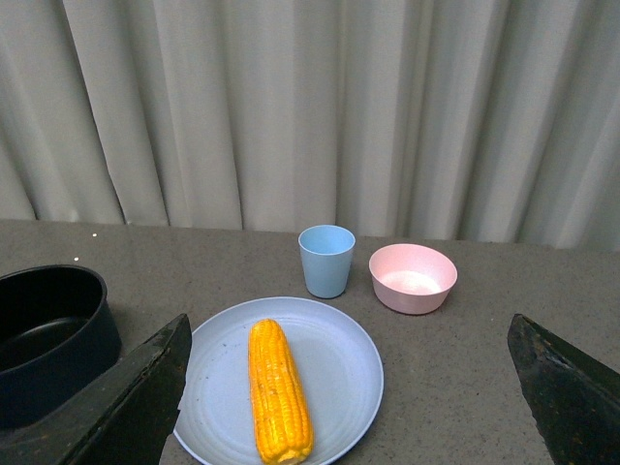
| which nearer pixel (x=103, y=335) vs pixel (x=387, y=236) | pixel (x=103, y=335) |
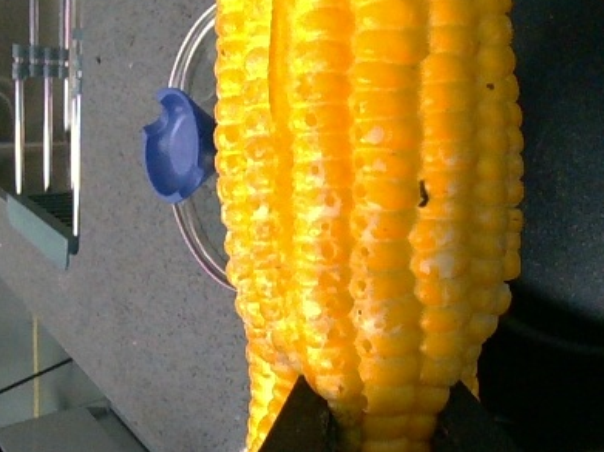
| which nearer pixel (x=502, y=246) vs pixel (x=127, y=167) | pixel (x=502, y=246) |
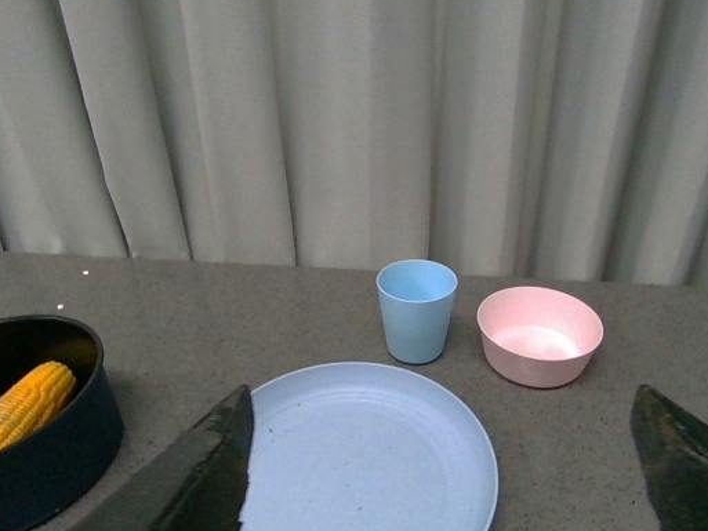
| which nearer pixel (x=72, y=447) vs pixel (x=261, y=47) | pixel (x=72, y=447) |
